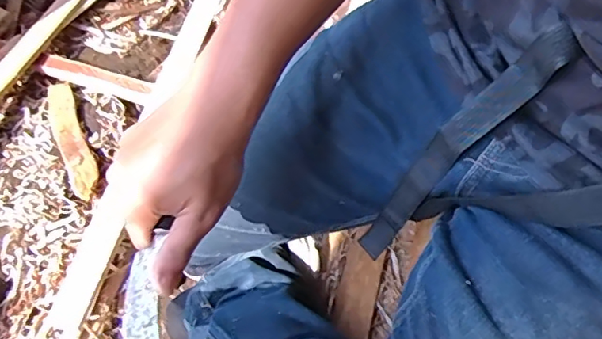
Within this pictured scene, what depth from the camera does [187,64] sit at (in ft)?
3.736

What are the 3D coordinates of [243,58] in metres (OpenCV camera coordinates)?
(-0.036, -0.070, 0.334)

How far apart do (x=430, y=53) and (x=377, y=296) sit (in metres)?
0.295

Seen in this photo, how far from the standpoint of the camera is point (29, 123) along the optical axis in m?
1.075

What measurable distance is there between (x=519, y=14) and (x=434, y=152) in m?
0.105

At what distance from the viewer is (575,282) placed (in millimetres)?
316

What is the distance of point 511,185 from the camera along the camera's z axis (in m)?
0.346

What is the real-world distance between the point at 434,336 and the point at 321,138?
0.176 meters

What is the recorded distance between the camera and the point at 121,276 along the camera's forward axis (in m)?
0.976

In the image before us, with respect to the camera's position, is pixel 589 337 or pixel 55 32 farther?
pixel 55 32

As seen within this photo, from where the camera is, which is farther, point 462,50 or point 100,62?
point 100,62

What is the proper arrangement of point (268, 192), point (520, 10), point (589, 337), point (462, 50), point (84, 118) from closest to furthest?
point (589, 337)
point (520, 10)
point (462, 50)
point (268, 192)
point (84, 118)

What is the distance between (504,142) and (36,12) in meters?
1.180

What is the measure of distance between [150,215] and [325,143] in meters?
0.161

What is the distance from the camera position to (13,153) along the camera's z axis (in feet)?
3.445

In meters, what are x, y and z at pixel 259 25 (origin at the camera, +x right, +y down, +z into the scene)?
(-0.026, -0.090, 0.333)

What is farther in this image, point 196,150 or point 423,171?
point 423,171

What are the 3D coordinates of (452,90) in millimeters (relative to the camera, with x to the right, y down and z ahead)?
(109, -56, 381)

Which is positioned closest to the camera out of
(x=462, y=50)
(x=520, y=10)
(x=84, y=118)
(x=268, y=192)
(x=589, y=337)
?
(x=589, y=337)

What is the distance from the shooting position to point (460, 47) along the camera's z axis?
379 millimetres

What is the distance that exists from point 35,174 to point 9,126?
5.33 inches

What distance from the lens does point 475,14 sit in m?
0.380

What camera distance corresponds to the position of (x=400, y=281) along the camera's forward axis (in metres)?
0.601
